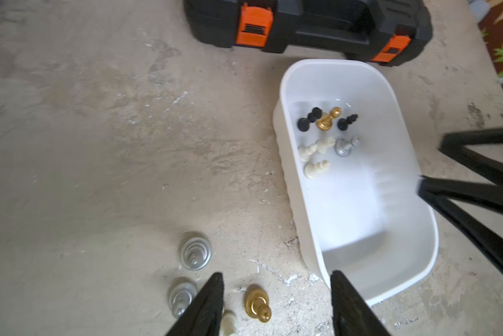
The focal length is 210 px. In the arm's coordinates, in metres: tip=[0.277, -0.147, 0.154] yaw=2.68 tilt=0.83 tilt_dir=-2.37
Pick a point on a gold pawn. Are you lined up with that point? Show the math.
Gold pawn: at (258, 309)
Where the gripper would land if it went straight down: (234, 254)
Offset right in the picture ≈ 0.020 m
Offset up in the picture ≈ -0.042 m
Picture right, in the arm's axes = (cos(yaw), sin(yaw)) = (cos(2.68), sin(2.68)) = (-0.895, 0.445)
Picture up, in the arm's axes = (-sin(yaw), cos(yaw)) = (-0.445, -0.895)
Move = offset right × picture right + offset up × picture up = 0.020 × (-0.895, 0.445) + (-0.042) × (-0.445, -0.895) = (0.001, 0.046) m
New position = tip + move = (0.277, -0.147) + (0.001, 0.046) = (0.278, -0.101) m
Length of the move = √(0.001² + 0.046²) = 0.046 m
Lined up (within 0.02 m)? 0.046 ≥ 0.02, so no
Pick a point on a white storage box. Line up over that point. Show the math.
White storage box: at (363, 219)
Where the gripper would land if it went straight down: (234, 254)
Offset right in the picture ≈ 0.174 m
Offset up in the picture ≈ 0.038 m
Picture right, in the arm's axes = (cos(yaw), sin(yaw)) = (cos(2.68), sin(2.68)) = (-0.895, 0.445)
Picture up, in the arm's axes = (-sin(yaw), cos(yaw)) = (-0.445, -0.895)
Move = offset right × picture right + offset up × picture up = 0.174 × (-0.895, 0.445) + 0.038 × (-0.445, -0.895) = (-0.173, 0.043) m
New position = tip + move = (0.277, -0.147) + (-0.173, 0.043) = (0.104, -0.104) m
Length of the move = √((-0.173)² + 0.043²) = 0.178 m
Lined up before moving (within 0.02 m)? 0.178 ≥ 0.02, so no
